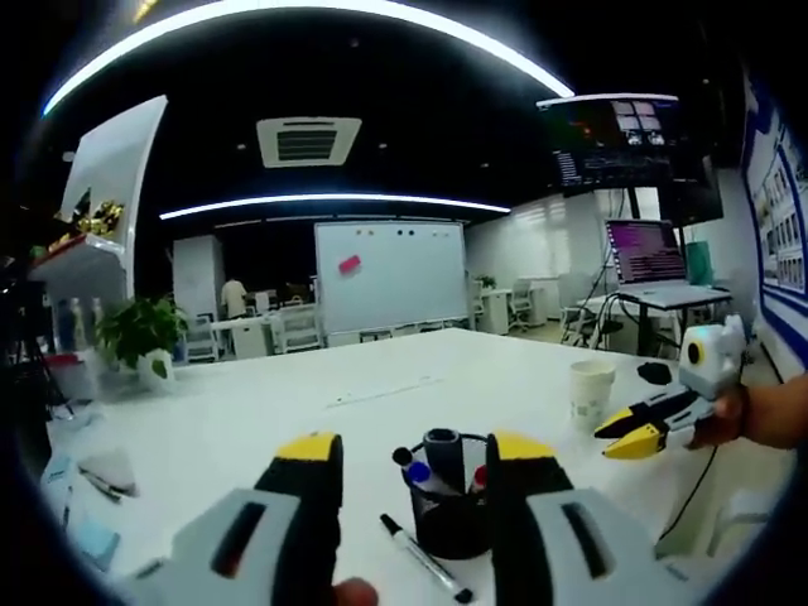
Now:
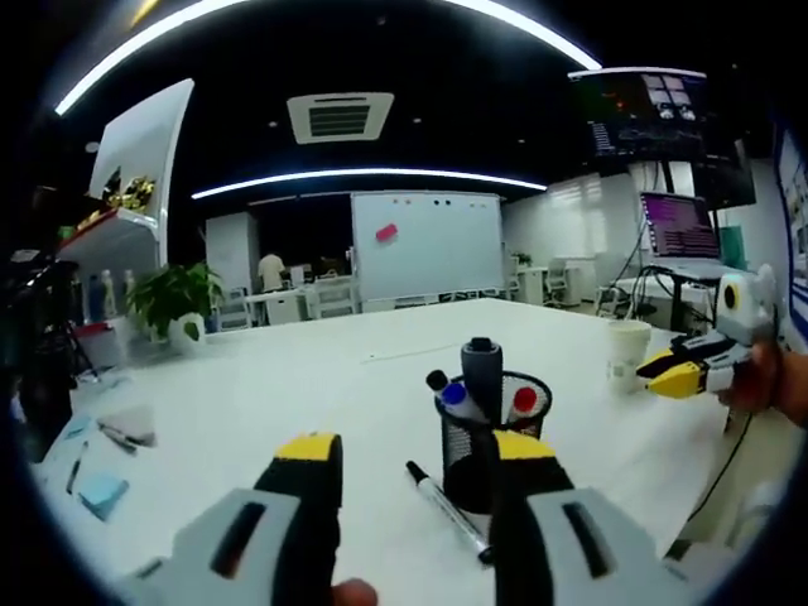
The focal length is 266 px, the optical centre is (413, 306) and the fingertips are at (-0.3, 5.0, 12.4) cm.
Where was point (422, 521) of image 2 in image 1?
[400, 567]
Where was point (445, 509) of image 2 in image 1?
[419, 559]
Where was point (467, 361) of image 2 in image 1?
[430, 448]
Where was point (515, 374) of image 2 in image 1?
[479, 437]
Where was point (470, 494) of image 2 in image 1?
[442, 545]
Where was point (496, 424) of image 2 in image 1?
[462, 494]
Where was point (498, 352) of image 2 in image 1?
[457, 441]
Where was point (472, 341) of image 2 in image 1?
[434, 431]
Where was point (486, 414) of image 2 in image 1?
[452, 487]
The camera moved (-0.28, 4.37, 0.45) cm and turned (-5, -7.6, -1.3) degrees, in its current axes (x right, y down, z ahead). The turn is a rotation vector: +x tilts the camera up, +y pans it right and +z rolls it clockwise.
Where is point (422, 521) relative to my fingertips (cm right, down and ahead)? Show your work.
Same point in image 1: (400, 567)
Lens distortion: too large to triangulate
Estimated depth: about 16.3 cm
Right of the camera: about 0.8 cm
Down from the camera: about 17.3 cm
Offset = (right, down, depth) - fingertips = (0.8, 17.3, 16.3) - (-0.3, 5.0, 12.4) = (1.1, 12.3, 3.9) cm
Between the fingers? no
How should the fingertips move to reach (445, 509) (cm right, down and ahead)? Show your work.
Same point in image 1: (419, 559)
Lens distortion: too large to triangulate
Estimated depth: about 16.2 cm
Right of the camera: about 2.5 cm
Down from the camera: about 15.8 cm
Offset = (right, down, depth) - fingertips = (2.5, 15.8, 16.2) - (-0.3, 5.0, 12.4) = (2.8, 10.8, 3.8) cm
Between the fingers? no
